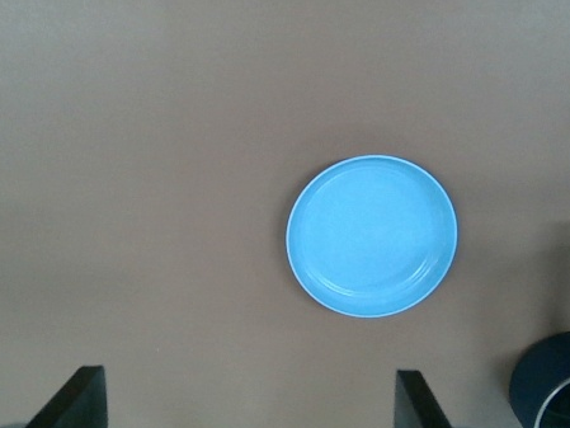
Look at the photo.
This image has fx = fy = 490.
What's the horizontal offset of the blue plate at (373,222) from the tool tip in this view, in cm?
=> 12 to the right
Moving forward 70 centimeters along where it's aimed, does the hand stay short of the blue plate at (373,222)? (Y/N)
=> N
